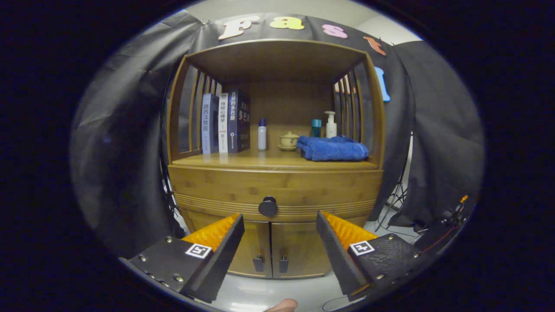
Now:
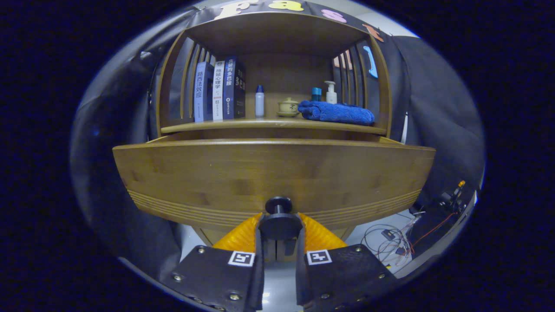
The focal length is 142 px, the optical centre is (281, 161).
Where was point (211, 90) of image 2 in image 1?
[217, 123]
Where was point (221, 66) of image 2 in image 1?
[225, 99]
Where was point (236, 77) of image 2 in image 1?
[239, 111]
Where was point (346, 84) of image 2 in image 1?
[345, 112]
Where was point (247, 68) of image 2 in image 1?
[251, 98]
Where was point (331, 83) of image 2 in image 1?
[331, 113]
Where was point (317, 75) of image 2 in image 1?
[318, 102]
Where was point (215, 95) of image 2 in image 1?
[220, 129]
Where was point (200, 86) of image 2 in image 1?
[207, 119]
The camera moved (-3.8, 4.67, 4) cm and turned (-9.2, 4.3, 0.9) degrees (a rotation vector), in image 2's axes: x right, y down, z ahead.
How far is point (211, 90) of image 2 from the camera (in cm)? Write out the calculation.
In image 1: (217, 123)
Lens distortion: too large to triangulate
Depth: about 38.7 cm
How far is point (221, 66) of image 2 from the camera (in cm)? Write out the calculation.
In image 1: (225, 99)
Lens distortion: too large to triangulate
Depth: about 33.8 cm
